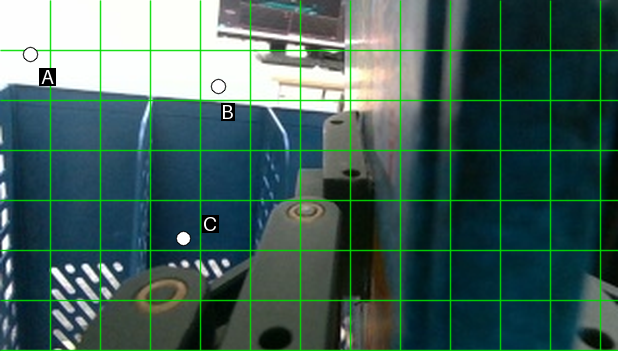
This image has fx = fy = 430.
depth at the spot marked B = 1.727 m.
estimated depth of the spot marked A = 1.409 m.
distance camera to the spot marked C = 0.357 m.
